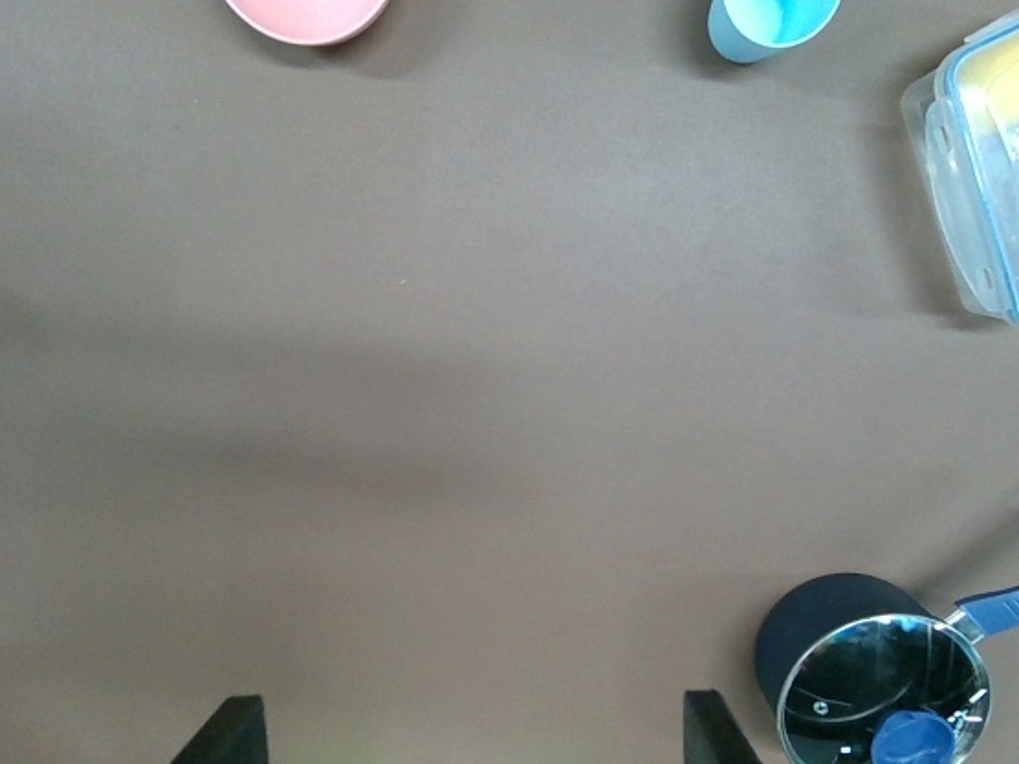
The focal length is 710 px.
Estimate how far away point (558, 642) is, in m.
0.657
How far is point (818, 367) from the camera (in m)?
0.584
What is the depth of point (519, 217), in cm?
55.7
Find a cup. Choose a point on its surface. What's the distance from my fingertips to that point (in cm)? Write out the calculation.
Where the fingertips would meet: pixel (478, 700), depth ~ 16.4 cm
Cup: pixel (750, 32), depth ~ 46.8 cm
Ahead = object depth - fingertip depth = 46.8 - 16.4 = 30.4 cm
Right of the fingertips ~ 16.1 cm
Down from the fingertips ~ -33.3 cm
Distance = sqrt(ahead**2 + right**2 + down**2) = sqrt(30.4**2 + 16.1**2 + (-33.3)**2) = 47.9 cm
